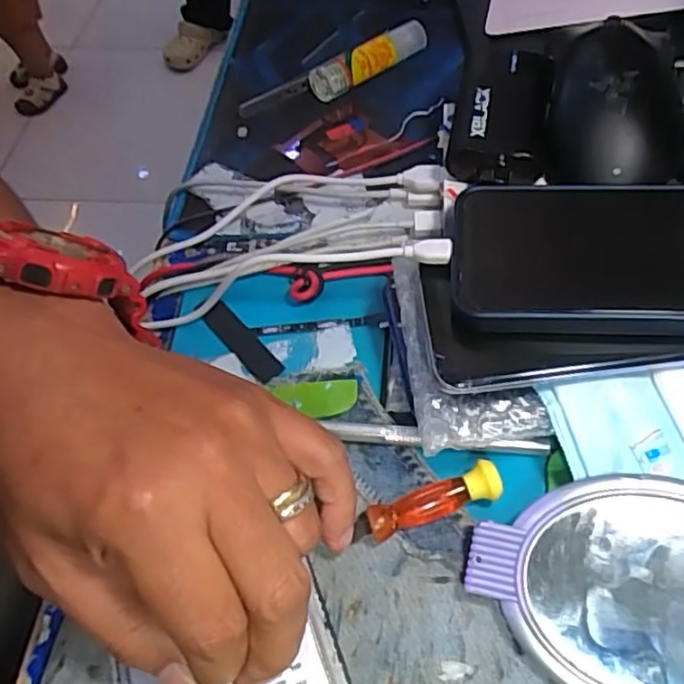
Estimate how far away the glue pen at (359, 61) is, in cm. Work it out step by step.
Edge pixels: (310, 91), (426, 31)
True size across the view ≈ 8.6 cm
Apparent size = √((426 - 310)² + (91 - 31)²) = 131 px
Focal length ≈ 640 px
Distance = focal length × true size / apparent size = 640 × 8.6 / 131 = 42.0 cm
